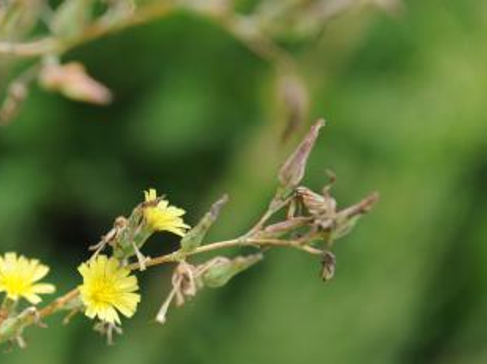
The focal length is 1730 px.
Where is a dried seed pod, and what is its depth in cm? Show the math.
Location: (300, 158)
Endpoints: (284, 186), (322, 118)
Size in pixels = √((322 − 284)² + (186 − 118)²) = 78 px
Actual size ≈ 1.1 cm
Depth = focal length × actual size / size in pixels = 1730 × 1.1 / 78 = 24.4 cm
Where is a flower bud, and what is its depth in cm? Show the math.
Location: (74, 84)
Endpoints: (41, 70), (111, 98)
Size in pixels = √((111 − 41)² + (98 − 70)²) = 75 px
Actual size ≈ 1.4 cm
Depth = focal length × actual size / size in pixels = 1730 × 1.4 / 75 = 32.3 cm
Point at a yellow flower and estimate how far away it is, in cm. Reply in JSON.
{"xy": [16, 278], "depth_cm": 25.2}
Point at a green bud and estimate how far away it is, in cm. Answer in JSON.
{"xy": [227, 268], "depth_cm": 25.2}
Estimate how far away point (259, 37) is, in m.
0.359
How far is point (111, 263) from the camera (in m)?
0.244
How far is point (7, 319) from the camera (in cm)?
25.7
